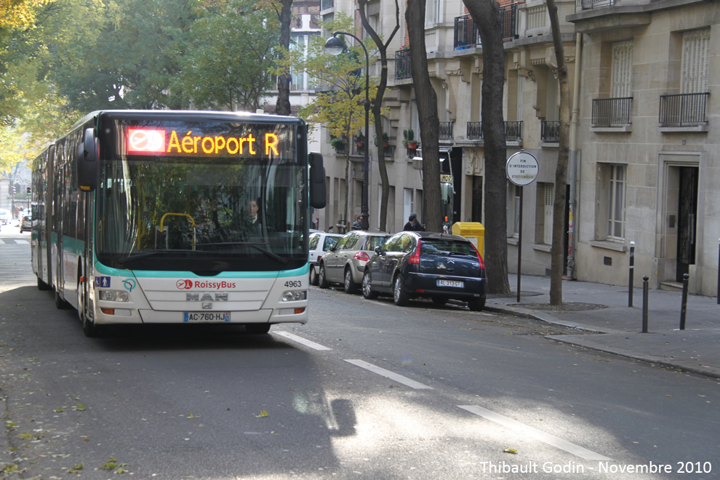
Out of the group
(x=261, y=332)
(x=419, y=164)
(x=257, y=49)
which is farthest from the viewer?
(x=257, y=49)

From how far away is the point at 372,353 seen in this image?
11109 mm

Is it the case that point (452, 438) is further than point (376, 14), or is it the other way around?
point (376, 14)

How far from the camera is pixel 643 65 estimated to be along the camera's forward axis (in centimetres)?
2334

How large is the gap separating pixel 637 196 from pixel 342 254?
24.3 ft

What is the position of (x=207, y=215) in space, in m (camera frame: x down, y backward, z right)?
(-0.28, -10.98, -1.74)

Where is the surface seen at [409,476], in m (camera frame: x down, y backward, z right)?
(1.44, -5.83, 0.30)

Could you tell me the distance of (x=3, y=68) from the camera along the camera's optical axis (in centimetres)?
4081

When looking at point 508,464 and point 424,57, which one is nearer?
point 508,464

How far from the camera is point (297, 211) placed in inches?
442

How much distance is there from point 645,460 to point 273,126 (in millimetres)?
6419

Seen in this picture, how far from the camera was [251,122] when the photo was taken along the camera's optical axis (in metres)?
11.4

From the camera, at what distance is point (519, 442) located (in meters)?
6.73

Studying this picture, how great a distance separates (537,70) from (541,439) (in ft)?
79.4

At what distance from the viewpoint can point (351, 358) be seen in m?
10.7

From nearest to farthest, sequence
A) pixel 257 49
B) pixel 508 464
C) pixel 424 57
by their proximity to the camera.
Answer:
pixel 508 464 → pixel 424 57 → pixel 257 49

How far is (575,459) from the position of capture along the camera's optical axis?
20.7 ft

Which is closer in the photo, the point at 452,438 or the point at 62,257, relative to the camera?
the point at 452,438

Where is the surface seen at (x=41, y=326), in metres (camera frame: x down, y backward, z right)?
(1.26, -13.99, -4.64)

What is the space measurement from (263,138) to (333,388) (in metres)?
3.73

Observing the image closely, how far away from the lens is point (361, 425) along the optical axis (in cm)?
720

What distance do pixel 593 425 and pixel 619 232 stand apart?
729 inches

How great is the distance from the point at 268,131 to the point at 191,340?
9.60ft
